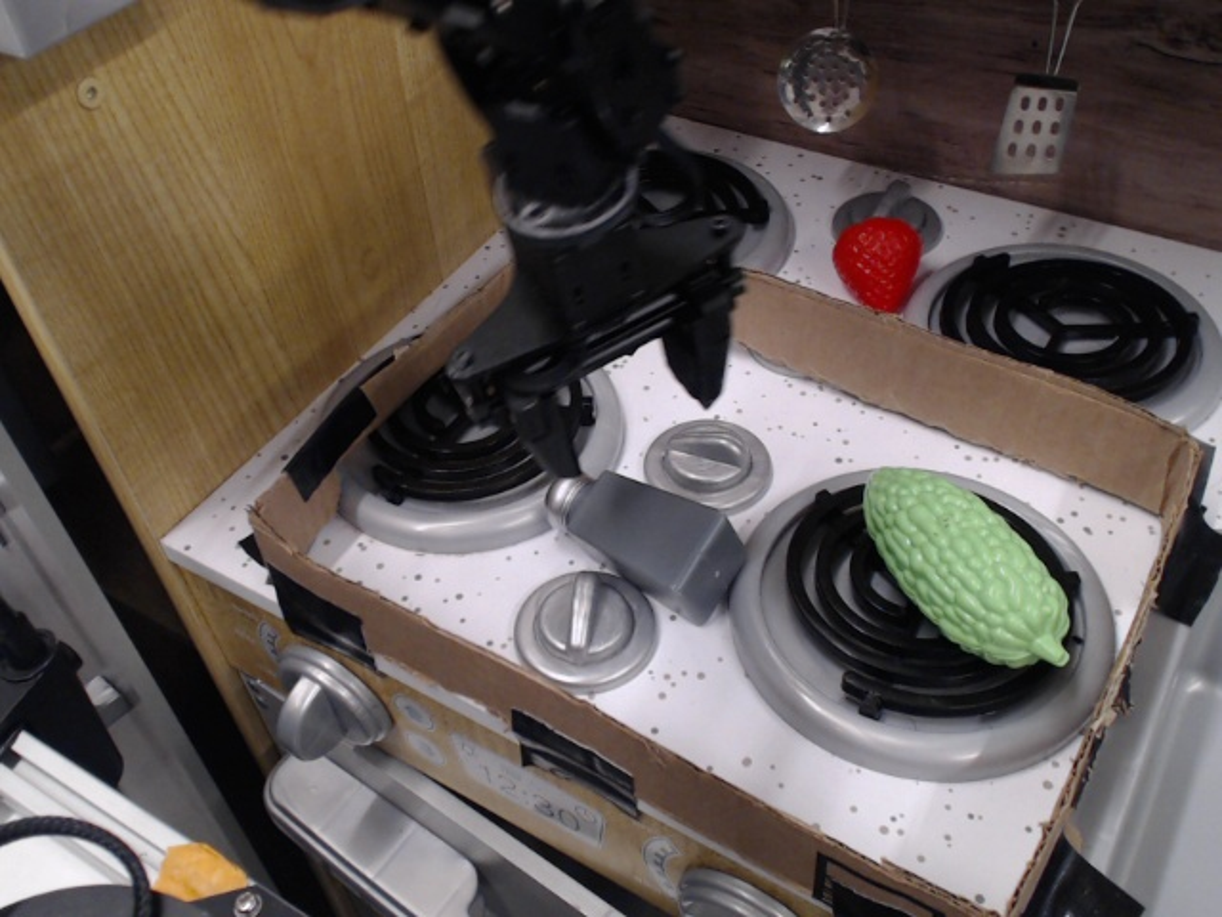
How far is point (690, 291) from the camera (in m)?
0.377
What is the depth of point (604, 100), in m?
0.286
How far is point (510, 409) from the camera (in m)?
0.364
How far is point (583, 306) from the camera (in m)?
0.349
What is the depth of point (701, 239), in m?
0.369
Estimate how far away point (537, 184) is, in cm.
31.8
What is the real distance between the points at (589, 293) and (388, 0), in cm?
12.6
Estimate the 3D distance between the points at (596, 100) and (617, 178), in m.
0.039
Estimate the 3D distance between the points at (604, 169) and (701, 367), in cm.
9.8
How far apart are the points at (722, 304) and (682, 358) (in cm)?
3.7
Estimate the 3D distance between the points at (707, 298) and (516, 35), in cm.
13.2
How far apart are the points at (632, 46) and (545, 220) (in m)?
0.052
